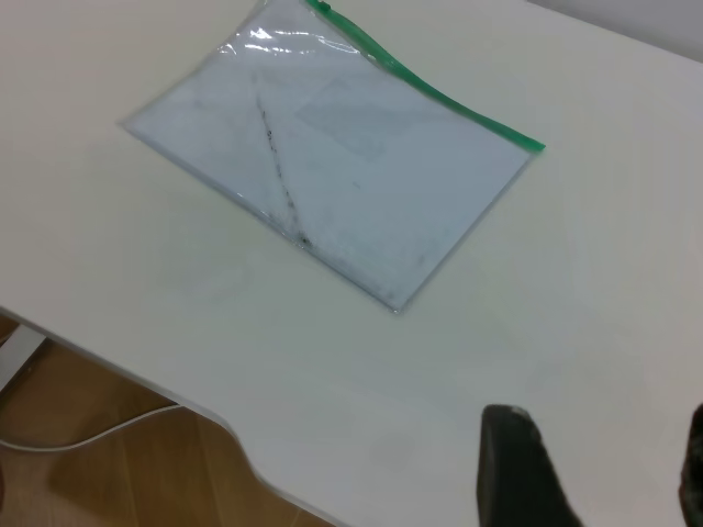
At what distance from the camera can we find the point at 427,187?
60.6 centimetres

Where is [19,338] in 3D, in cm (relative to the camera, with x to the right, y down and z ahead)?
(-69.3, 14.7, 143.1)

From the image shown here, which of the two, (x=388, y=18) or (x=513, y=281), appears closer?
(x=513, y=281)

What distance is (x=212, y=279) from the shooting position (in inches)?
21.36

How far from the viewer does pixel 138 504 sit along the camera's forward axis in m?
1.288

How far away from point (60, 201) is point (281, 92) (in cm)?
23.0

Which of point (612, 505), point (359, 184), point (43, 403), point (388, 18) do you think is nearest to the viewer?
point (612, 505)

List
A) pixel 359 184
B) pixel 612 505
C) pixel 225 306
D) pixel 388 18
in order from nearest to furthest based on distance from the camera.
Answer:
pixel 612 505 < pixel 225 306 < pixel 359 184 < pixel 388 18

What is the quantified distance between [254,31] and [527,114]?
29.6cm

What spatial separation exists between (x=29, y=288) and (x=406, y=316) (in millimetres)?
299

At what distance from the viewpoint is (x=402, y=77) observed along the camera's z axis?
0.682m

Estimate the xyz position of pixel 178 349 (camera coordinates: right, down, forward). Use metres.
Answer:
(-0.127, 0.061, 0.508)

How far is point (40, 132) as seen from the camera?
61.8cm

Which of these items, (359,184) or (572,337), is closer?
(572,337)

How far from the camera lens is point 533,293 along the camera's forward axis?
0.551 metres

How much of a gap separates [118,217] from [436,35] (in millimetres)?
386

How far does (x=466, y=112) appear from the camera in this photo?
660 mm

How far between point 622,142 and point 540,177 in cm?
9.8

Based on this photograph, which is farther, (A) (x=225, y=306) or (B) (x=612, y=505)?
(A) (x=225, y=306)

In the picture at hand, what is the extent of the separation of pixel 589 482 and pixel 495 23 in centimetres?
49.5

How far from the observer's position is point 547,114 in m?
0.664

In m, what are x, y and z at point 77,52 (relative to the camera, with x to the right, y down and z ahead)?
(-0.270, -0.219, 0.678)

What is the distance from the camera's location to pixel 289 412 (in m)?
0.485
